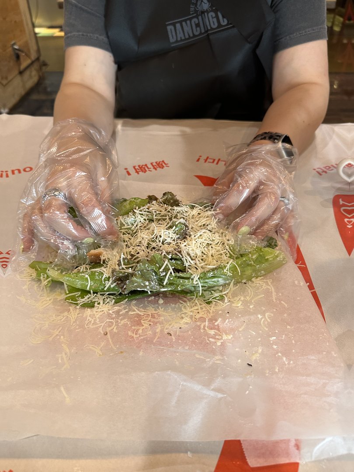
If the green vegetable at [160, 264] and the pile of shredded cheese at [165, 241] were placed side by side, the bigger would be the green vegetable.
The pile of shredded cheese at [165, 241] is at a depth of 789 millimetres.
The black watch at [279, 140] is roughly 32 millimetres across.
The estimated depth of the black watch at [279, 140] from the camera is 915 millimetres.
